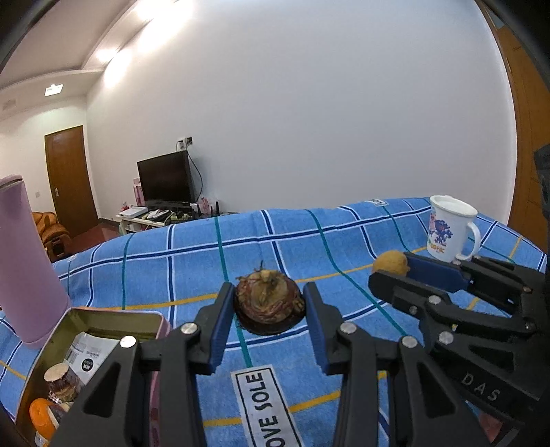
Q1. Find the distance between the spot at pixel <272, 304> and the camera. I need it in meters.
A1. approximately 0.102m

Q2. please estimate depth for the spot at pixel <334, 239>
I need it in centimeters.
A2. approximately 31.6cm

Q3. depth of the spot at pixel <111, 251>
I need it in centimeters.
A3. approximately 27.1cm

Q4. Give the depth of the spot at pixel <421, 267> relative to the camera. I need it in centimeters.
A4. approximately 11.6cm

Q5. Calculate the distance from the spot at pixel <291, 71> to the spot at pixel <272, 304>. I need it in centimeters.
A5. approximately 140.6cm

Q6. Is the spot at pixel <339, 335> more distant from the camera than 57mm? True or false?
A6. true

